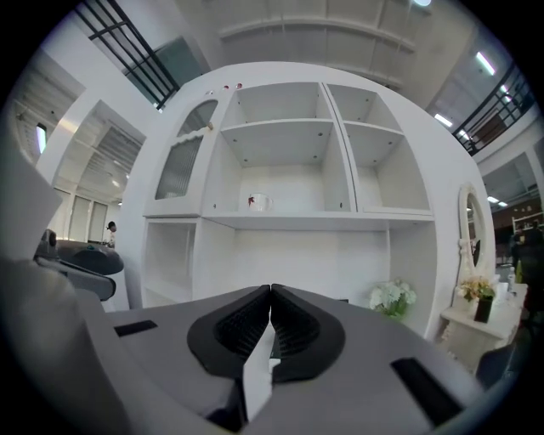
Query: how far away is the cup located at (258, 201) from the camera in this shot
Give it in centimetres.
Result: That's 43.1 cm.
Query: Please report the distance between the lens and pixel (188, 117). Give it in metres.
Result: 0.456 m or so.
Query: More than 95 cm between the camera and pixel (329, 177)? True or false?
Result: false
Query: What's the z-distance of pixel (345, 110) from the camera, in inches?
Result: Close to 20.3 in.
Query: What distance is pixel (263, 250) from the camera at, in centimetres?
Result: Close to 52.7 cm.
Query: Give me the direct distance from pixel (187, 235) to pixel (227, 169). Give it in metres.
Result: approx 0.395 m
